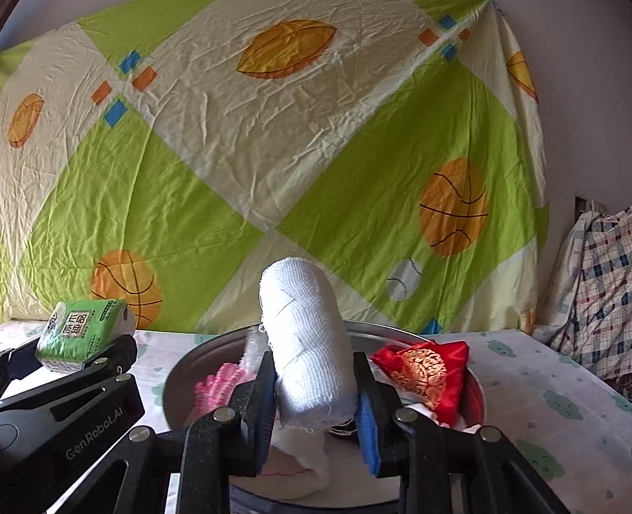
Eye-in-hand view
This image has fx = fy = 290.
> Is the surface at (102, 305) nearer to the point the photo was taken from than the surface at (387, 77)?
Yes
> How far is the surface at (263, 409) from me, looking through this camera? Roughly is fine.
80 mm
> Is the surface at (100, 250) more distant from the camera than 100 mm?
Yes
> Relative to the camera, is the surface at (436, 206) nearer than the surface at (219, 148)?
No
